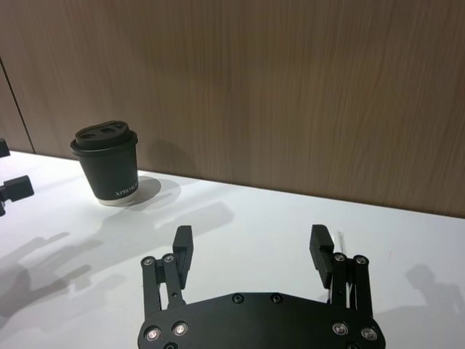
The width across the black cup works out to 7.1 centimeters.
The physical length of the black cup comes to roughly 11.9 centimeters.
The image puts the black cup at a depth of 37.4 centimeters.
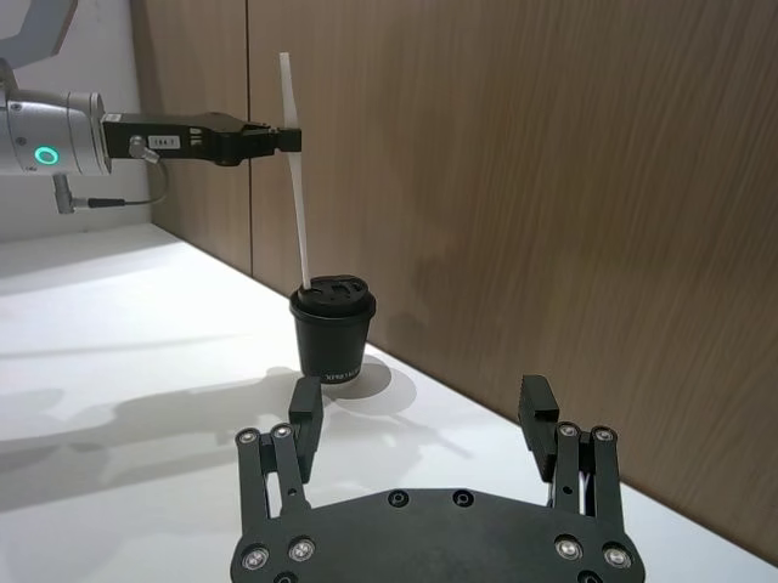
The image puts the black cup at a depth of 46.1 centimeters.
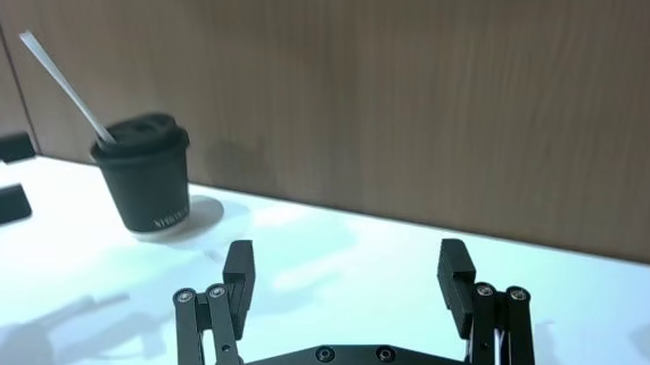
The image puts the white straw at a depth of 31.7 centimeters.
